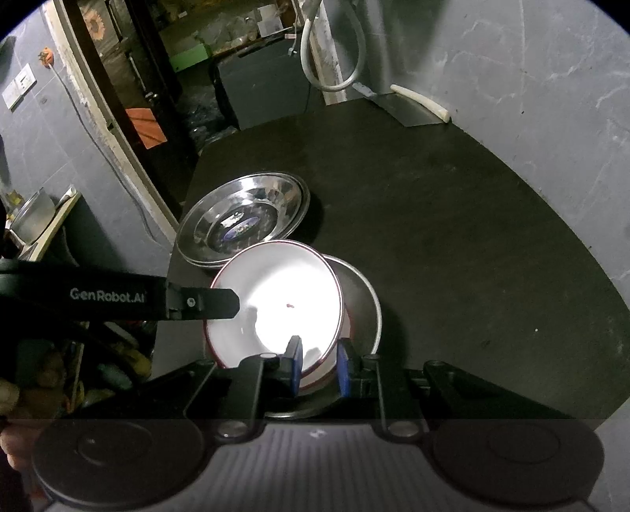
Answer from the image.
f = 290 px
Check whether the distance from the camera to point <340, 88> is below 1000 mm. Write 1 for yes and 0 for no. 1
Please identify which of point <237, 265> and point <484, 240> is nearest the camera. point <237, 265>
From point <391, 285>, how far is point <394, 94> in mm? 507
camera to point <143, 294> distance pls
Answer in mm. 110
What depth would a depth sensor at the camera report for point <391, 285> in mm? 256
